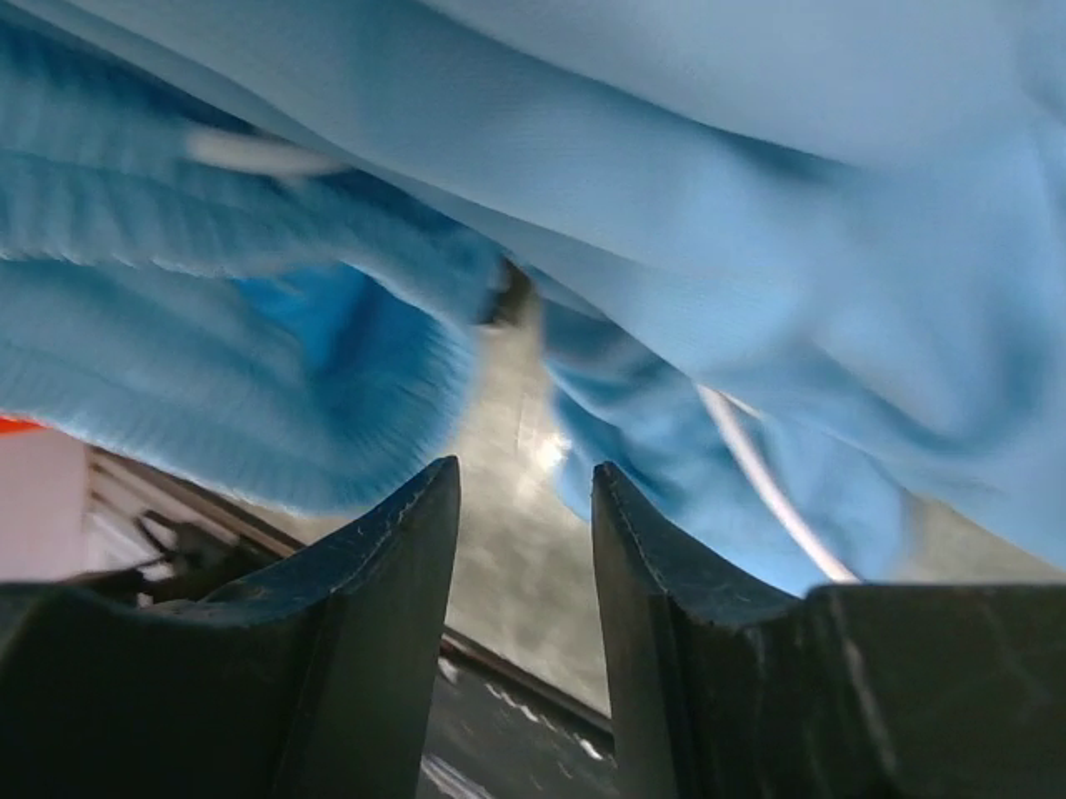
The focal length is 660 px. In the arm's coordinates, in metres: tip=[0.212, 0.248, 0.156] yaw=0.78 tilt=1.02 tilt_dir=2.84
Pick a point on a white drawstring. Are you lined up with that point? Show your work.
White drawstring: pixel (723, 411)
Spot straight below the gripper: (733, 438)
Error right in the picture ≈ -0.001 m
Error up in the picture ≈ 0.010 m
Picture right, in the arm's axes = (cos(yaw), sin(yaw)) = (cos(0.78), sin(0.78)) = (0.711, 0.703)
Picture up, in the arm's axes = (-sin(yaw), cos(yaw)) = (-0.703, 0.711)
Move = error right * picture right + error up * picture up = -0.001 * (0.711, 0.703) + 0.010 * (-0.703, 0.711) = (-0.008, 0.006) m
Goal = tip + move = (0.212, 0.248) + (-0.008, 0.006) = (0.204, 0.254) m
Distance to move = sqrt((-0.008)^2 + 0.006^2) = 0.010 m
Lined up (within 0.02 m)? 0.010 < 0.02, so yes
